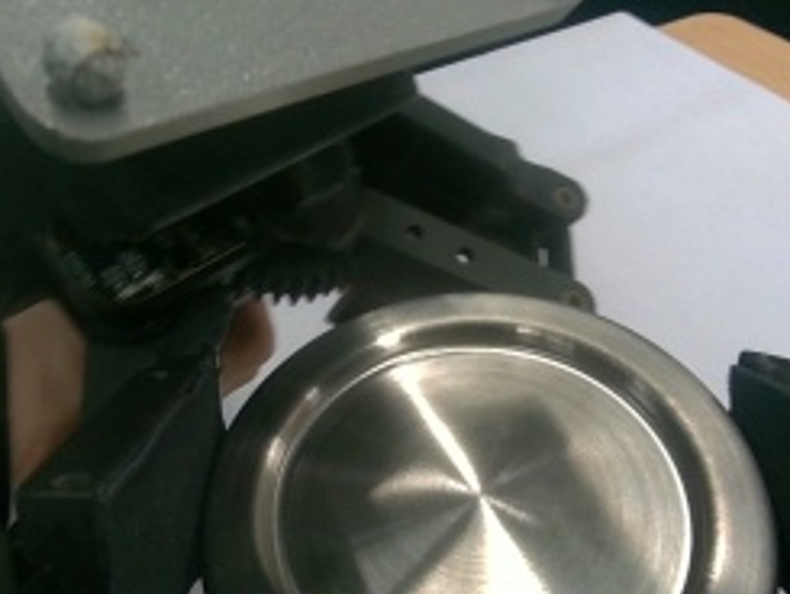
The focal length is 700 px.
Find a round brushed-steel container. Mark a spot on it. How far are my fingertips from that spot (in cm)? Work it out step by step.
Where the fingertips would meet: pixel (467, 395), depth: about 11.2 cm
Round brushed-steel container: pixel (491, 527), depth: about 7.6 cm
Forward = object depth - fingertip depth = 7.6 - 11.2 = -3.6 cm
Right of the fingertips: about 0.0 cm
Down from the fingertips: about 1.2 cm
Distance = sqrt(forward^2 + right^2 + down^2) = sqrt((-3.6)^2 + 0.0^2 + 1.2^2) = 3.8 cm
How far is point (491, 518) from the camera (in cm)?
7.7
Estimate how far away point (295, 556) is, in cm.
7.5
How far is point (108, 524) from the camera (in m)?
0.06
